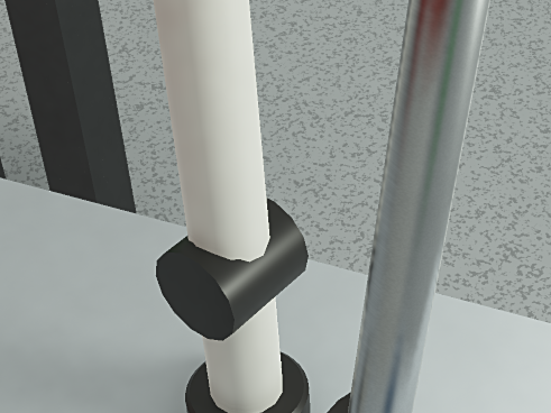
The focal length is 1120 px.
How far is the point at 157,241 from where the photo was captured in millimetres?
1176

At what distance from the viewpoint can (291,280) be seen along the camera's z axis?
0.88m

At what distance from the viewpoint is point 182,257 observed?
832mm

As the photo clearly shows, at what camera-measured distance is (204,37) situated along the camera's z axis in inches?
28.14

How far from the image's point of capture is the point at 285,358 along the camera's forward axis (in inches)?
38.85

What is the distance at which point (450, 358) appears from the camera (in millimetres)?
1021

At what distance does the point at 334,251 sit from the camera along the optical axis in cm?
235.4

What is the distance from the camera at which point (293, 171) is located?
8.474ft

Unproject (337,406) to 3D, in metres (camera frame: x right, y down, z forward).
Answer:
(0.043, 0.141, 0.791)

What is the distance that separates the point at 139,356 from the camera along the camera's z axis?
105.0cm

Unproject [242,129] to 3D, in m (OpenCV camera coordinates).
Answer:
(-0.022, -0.052, 0.769)
